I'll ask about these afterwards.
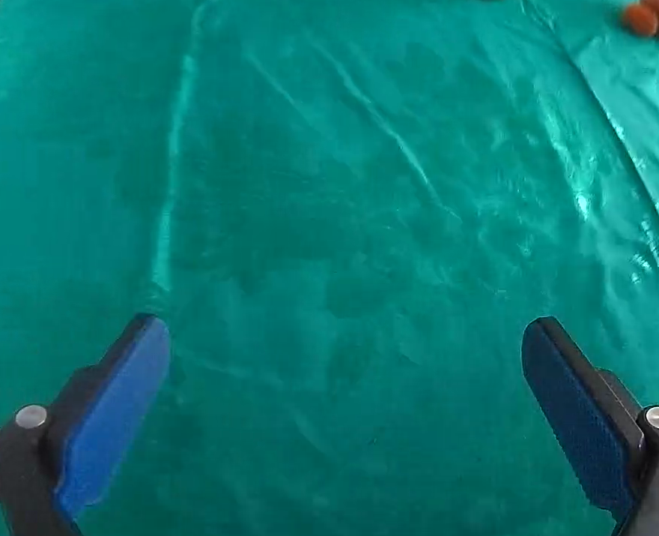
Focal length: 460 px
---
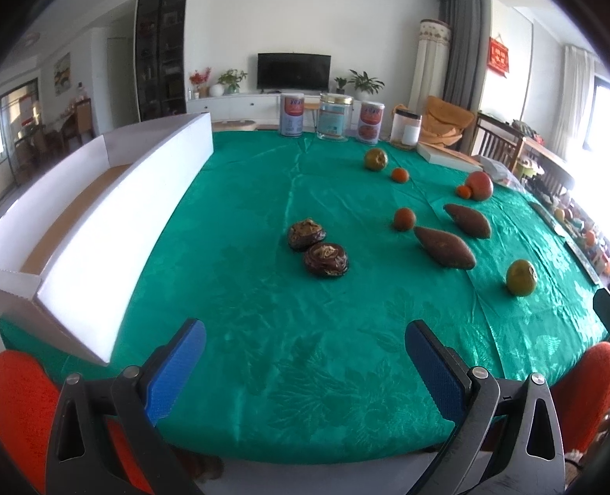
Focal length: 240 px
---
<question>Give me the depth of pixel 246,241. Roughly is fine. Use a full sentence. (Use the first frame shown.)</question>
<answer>The estimated depth of pixel 246,241 from the camera is 17 centimeters.</answer>
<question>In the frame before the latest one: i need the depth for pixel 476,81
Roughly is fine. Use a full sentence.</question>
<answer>From the look of it, pixel 476,81 is 23 centimeters from the camera.</answer>
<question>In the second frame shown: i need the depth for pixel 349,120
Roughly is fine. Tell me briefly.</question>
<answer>Pixel 349,120 lies at roughly 58 centimeters from the camera.</answer>
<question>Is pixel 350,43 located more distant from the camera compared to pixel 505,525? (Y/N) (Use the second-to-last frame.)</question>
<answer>Y</answer>
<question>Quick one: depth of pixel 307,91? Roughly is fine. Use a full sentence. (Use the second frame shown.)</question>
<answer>Seen from the camera, pixel 307,91 lies at a depth of 249 centimeters.</answer>
